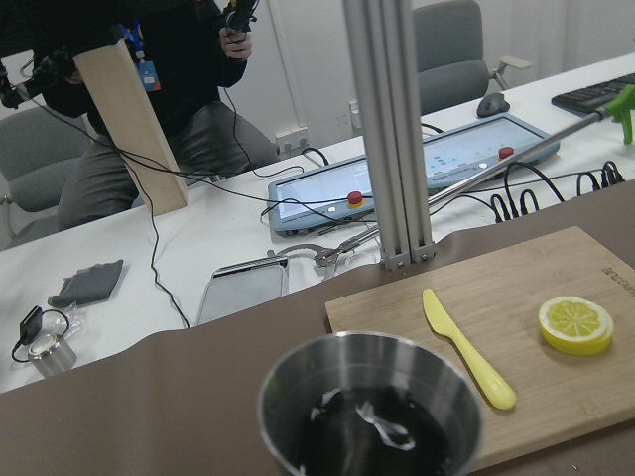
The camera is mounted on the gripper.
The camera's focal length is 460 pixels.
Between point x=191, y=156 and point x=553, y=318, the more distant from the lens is point x=191, y=156.
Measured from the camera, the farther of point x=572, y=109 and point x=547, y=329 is point x=572, y=109.
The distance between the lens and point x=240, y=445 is 445 millimeters.
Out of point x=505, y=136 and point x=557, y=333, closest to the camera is point x=557, y=333.
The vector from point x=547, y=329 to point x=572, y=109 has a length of 843 millimeters.
